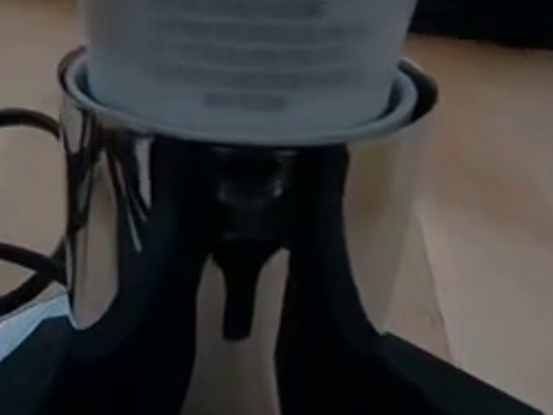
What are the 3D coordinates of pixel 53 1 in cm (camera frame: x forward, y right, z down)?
(35.9, -11.6, -10.8)

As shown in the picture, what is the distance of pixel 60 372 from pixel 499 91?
285 millimetres

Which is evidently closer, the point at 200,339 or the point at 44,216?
the point at 200,339

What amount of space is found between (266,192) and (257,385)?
0.074 ft

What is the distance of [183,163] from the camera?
0.069m

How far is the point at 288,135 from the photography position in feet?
0.232

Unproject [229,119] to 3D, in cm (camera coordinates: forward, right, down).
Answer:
(7.0, -0.5, -0.9)

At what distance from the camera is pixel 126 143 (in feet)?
0.231

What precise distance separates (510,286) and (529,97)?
150mm

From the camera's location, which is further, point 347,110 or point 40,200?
point 40,200

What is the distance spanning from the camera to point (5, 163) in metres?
0.216

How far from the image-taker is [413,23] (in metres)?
0.383

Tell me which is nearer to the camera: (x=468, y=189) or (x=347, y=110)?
(x=347, y=110)

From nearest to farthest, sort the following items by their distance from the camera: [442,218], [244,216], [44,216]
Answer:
1. [244,216]
2. [44,216]
3. [442,218]

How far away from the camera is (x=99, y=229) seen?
75mm

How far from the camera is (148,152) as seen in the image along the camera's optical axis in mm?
70

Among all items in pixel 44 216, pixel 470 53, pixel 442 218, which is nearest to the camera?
pixel 44 216

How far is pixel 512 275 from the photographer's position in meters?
0.205

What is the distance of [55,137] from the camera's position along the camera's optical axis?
0.235 meters

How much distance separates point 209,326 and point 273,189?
0.053 ft

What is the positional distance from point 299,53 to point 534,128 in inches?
9.80

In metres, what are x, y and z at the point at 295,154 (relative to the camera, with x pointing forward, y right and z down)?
(0.070, 0.001, -0.005)
